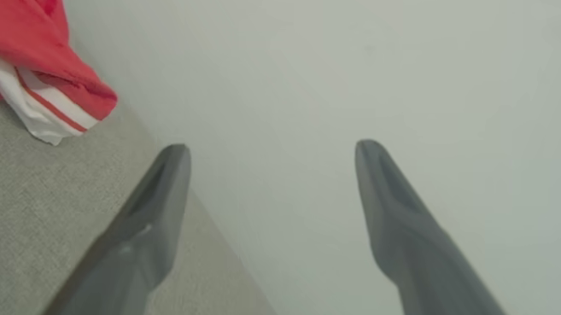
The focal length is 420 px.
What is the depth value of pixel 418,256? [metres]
~0.076m.
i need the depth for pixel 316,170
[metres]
~0.639m.
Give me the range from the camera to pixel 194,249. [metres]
~0.402m.
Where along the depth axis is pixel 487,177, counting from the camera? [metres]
~0.642m.
